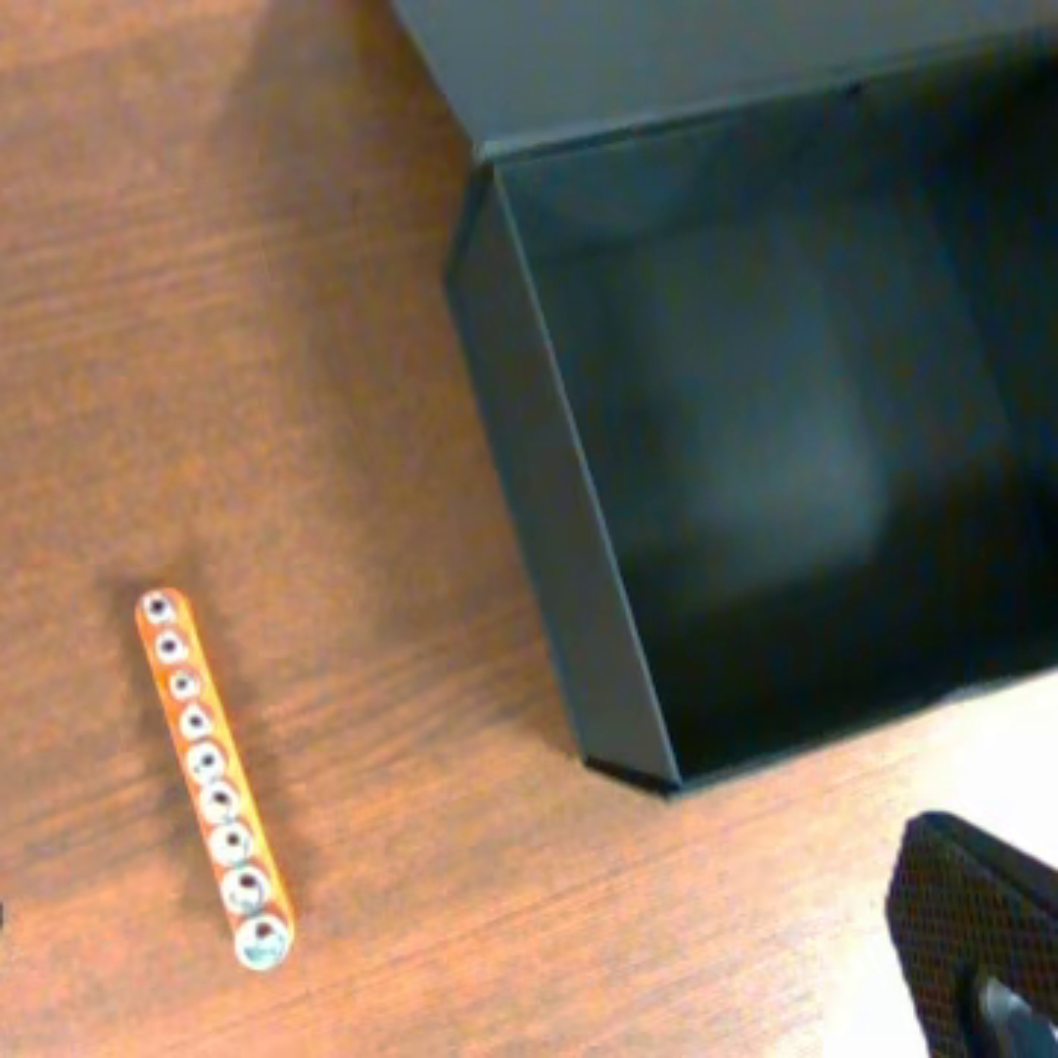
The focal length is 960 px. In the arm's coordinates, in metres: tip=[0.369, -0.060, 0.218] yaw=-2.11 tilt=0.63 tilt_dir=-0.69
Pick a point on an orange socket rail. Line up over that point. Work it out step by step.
Orange socket rail: at (254, 894)
Where the gripper would land: (373, 741)
Offset right in the image ~ -0.035 m
Offset up in the image ~ -0.044 m
Image right, in the arm's axes = (cos(yaw), sin(yaw)) = (cos(-2.11), sin(-2.11)) = (-0.513, -0.858)
Image up, in the arm's axes = (-sin(yaw), cos(yaw)) = (0.858, -0.513)
Move = offset right * image right + offset up * image up = -0.035 * (-0.513, -0.858) + (-0.044) * (0.858, -0.513) = (-0.020, 0.053) m
Goal = tip + move = (0.369, -0.060) + (-0.020, 0.053) = (0.349, -0.007) m
Distance to move = sqrt((-0.020)**2 + 0.053**2) = 0.057 m
Lined up to begin with (within 0.02 m)? 0.057 >= 0.02, so no
